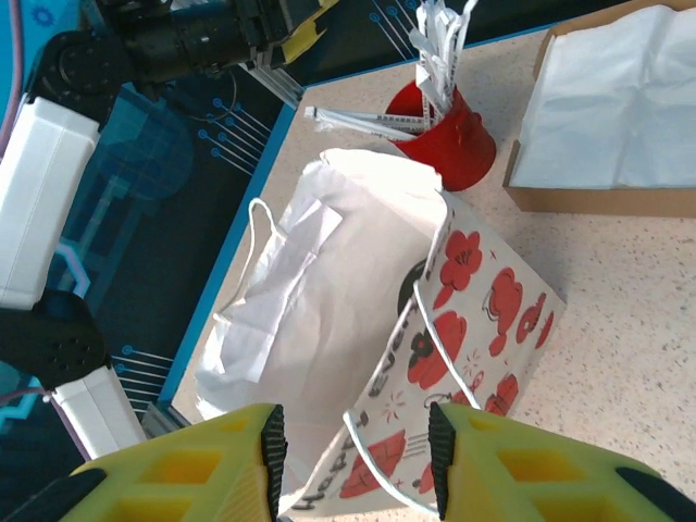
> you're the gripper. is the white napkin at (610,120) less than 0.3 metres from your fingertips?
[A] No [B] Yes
A
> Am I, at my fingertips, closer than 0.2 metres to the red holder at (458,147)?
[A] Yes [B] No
B
